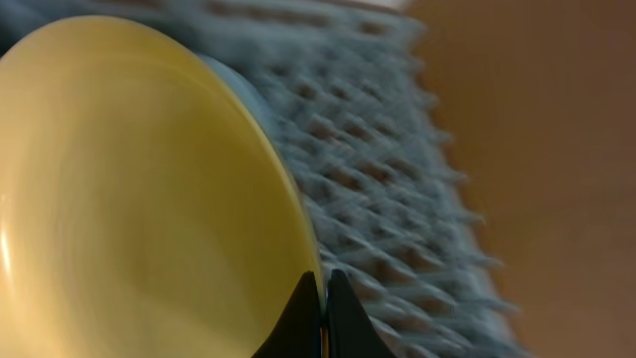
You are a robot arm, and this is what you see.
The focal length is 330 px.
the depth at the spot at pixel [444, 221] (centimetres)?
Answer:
Approximately 46 cm.
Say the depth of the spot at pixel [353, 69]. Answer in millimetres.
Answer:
The camera is 452 mm from the spot at pixel [353, 69].
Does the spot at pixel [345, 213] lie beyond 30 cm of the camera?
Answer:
yes
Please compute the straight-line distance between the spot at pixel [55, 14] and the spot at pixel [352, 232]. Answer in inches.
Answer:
My estimate is 13 in.
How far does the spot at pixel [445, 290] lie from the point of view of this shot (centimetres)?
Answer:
It's 43 cm away.
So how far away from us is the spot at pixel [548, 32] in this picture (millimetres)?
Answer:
Depth: 417 mm.
